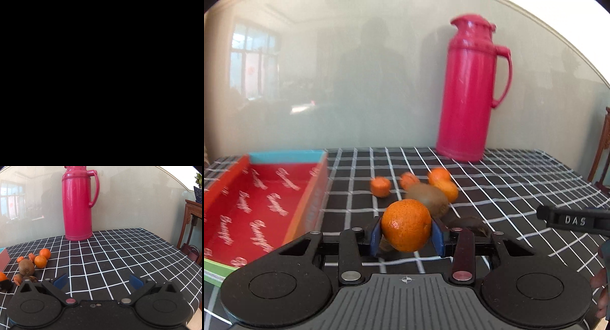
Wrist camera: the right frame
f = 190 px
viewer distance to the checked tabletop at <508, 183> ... 0.37 meters
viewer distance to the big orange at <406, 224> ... 0.12 meters
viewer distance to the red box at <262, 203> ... 0.23 meters
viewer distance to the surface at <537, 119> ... 0.58 meters
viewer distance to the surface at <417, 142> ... 0.54 meters
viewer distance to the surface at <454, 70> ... 0.38 meters
